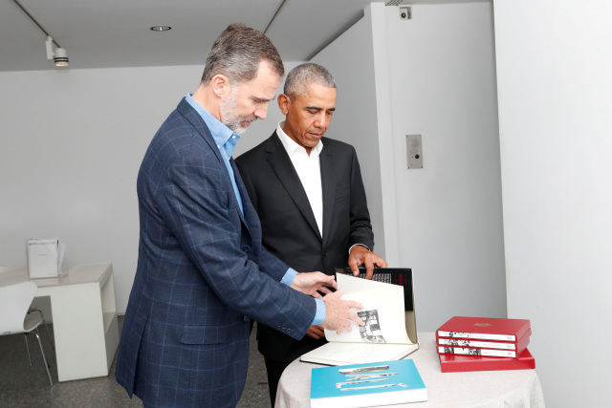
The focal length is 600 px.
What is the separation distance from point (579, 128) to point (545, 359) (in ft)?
3.53

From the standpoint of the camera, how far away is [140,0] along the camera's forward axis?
3.79m

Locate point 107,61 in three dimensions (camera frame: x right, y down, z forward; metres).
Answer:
(-1.98, -1.42, 5.95)

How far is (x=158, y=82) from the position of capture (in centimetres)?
648

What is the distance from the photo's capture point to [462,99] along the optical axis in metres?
4.31

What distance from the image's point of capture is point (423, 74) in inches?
168

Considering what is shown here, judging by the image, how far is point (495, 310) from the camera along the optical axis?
443cm

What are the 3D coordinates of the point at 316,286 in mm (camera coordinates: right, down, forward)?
(34, 281, 2037)

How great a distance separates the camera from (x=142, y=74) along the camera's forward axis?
6.45m

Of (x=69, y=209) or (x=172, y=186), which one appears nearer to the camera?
(x=172, y=186)

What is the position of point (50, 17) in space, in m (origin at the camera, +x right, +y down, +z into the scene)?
(-1.75, -1.28, 4.09)

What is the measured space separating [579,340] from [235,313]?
1.60m

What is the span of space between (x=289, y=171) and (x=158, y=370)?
38.5 inches

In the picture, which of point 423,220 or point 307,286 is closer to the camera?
point 307,286

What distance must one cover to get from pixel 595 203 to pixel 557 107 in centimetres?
44

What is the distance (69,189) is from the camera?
6.38m

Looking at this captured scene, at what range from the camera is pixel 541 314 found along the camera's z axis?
2.73 metres

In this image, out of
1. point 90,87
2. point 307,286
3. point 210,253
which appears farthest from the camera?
point 90,87

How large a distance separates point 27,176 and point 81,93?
105 cm

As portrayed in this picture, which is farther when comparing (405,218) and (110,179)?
(110,179)

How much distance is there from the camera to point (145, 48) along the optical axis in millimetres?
5395

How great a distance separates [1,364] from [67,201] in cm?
200

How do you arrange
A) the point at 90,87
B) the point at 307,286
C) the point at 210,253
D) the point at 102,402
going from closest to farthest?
the point at 210,253 → the point at 307,286 → the point at 102,402 → the point at 90,87
